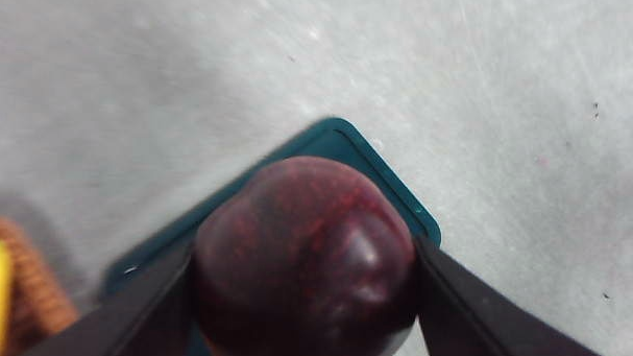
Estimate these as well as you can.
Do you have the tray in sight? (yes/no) Yes.
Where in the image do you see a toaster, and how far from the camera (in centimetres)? No toaster in this image.
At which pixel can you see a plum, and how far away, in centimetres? x=305, y=279, 9.8 cm
